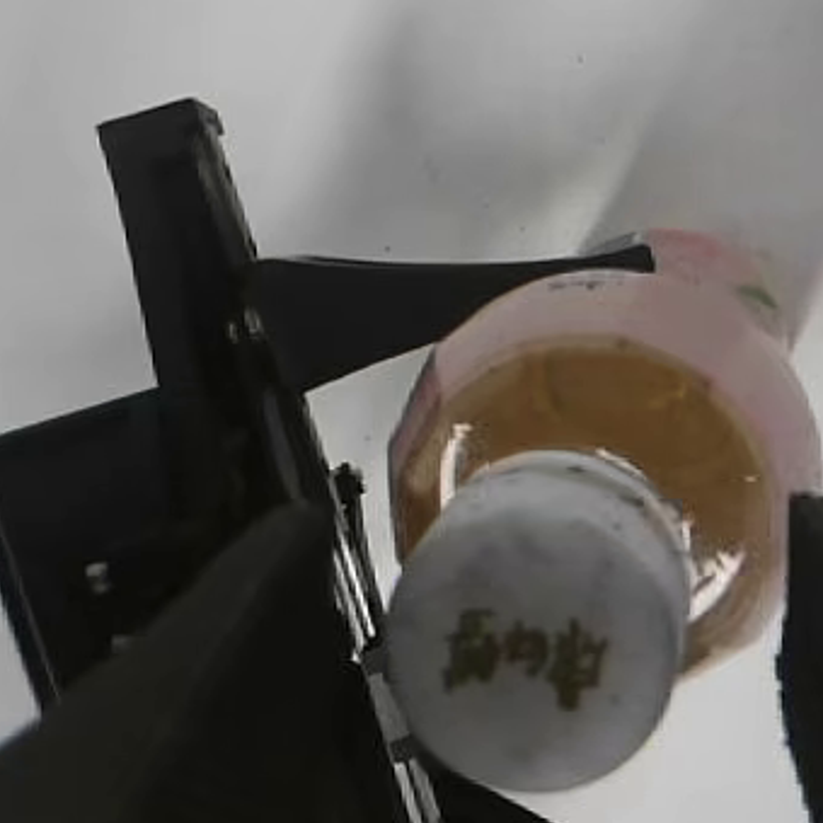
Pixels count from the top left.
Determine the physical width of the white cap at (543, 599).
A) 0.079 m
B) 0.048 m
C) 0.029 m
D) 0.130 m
C)
